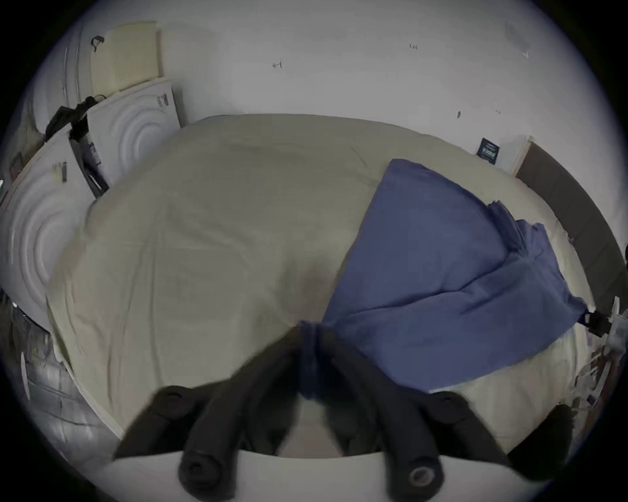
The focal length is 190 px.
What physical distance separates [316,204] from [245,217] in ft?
0.34

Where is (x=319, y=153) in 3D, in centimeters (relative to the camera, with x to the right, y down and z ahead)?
(1.0, -21.9, 37.9)

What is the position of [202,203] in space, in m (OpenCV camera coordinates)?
(-0.184, -0.080, 0.264)

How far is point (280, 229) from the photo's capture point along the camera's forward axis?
23.5cm

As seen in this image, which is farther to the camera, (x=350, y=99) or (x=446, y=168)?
(x=350, y=99)

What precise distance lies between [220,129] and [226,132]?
0.243 ft

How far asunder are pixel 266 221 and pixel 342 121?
688mm

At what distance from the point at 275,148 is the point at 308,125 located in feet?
0.94

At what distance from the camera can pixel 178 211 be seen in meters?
0.26

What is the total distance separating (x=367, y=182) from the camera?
0.31m

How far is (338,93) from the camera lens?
700 millimetres

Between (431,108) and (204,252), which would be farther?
(431,108)

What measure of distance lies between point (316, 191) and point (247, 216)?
11.3cm

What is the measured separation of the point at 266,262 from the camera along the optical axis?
217mm

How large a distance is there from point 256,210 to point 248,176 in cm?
10.1

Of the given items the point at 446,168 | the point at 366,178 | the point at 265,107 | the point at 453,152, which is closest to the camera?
the point at 366,178

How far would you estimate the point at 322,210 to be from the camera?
256 mm

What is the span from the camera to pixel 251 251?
0.737 ft

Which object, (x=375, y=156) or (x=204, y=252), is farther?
(x=375, y=156)

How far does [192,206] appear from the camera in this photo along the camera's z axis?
0.858 ft

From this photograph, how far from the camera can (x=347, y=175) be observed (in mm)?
320

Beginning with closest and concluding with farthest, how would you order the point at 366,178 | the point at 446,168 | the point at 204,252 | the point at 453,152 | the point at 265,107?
1. the point at 204,252
2. the point at 366,178
3. the point at 446,168
4. the point at 453,152
5. the point at 265,107

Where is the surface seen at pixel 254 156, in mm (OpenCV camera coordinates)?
(-132, -213, 364)
